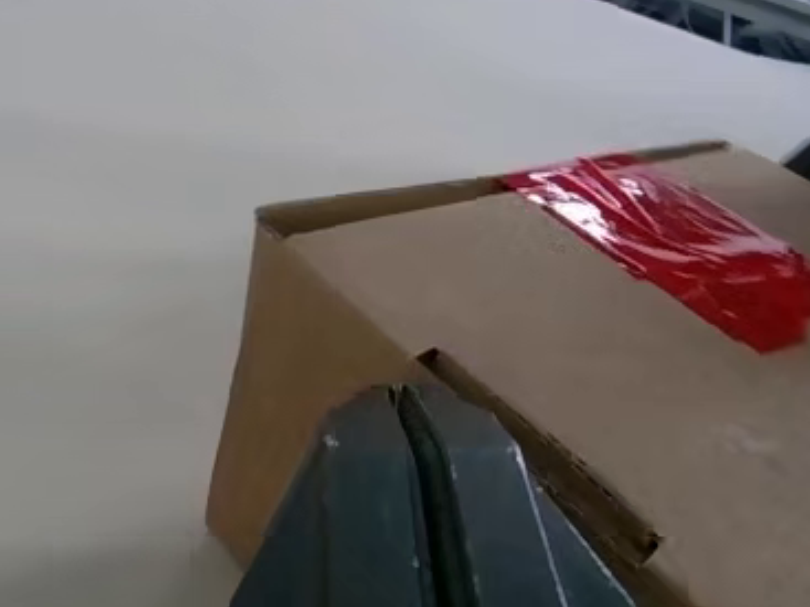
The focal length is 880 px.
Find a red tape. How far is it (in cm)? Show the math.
Position in the image: (667, 232)
Endpoints: (560, 166), (809, 322)
Size in pixels = sqrt((809 - 560)^2 + (322 - 166)^2) = 294 px
Real size ≈ 5.3 cm
Depth = focal length * real size / size in pixels = 880 * 5.3 / 294 = 15.9 cm
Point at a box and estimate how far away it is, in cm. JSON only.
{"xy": [808, 508], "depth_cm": 10.1}
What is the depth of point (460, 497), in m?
0.069
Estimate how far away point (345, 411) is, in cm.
8.5
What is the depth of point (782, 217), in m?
0.177
